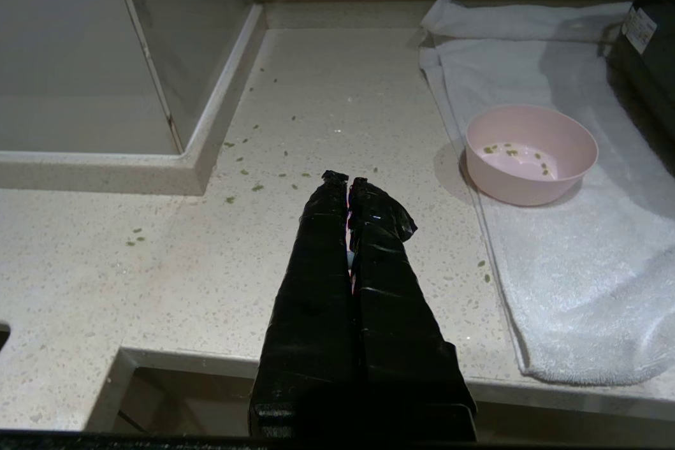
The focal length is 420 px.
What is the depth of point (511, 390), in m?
0.31
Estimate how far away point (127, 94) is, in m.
0.38
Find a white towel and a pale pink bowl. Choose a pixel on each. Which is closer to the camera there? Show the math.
White towel: at (605, 270), depth ≈ 35.5 cm
Pale pink bowl: at (531, 155), depth ≈ 45.2 cm
Comparison: 35.5 < 45.2
Closer to the camera: white towel
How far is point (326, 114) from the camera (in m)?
0.54
